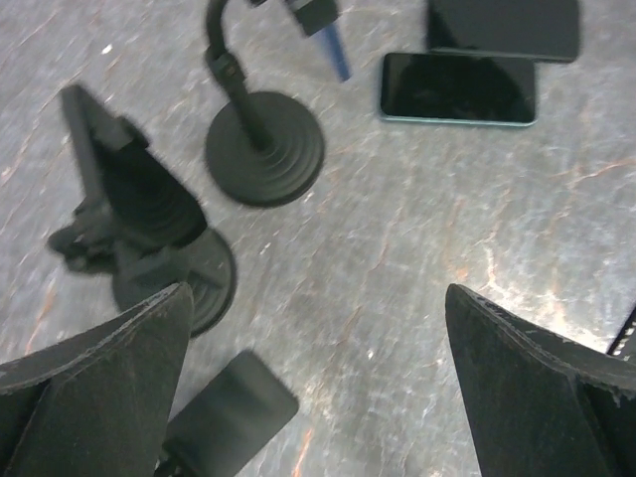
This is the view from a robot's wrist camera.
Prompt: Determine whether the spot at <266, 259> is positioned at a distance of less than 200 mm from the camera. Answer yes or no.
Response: No.

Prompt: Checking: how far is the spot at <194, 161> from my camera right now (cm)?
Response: ~41.2 cm.

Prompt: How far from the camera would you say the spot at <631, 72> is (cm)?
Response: ~39.7 cm.

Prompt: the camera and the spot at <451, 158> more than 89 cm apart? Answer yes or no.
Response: No.

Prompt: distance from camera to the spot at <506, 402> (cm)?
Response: ~9.8 cm.

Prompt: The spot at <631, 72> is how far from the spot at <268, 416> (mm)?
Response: ~458 mm.

